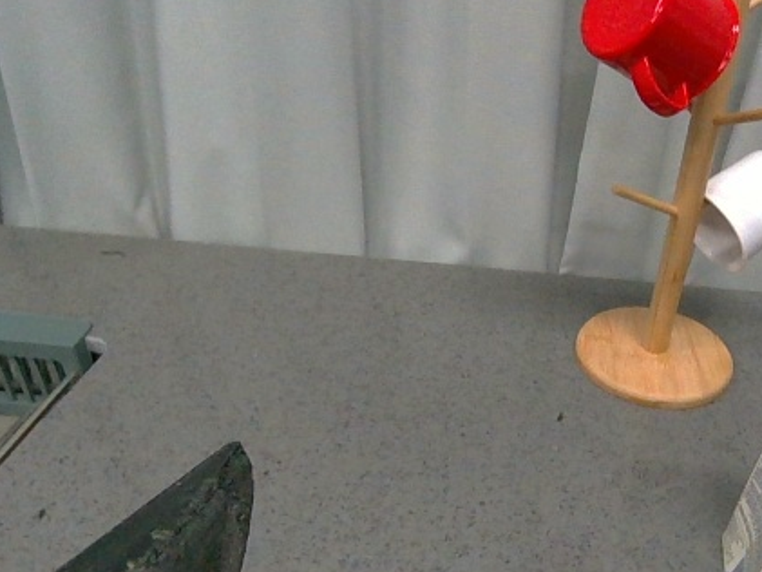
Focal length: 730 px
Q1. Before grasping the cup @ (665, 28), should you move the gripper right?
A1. Yep.

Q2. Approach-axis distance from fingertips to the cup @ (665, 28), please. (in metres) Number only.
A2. 0.355

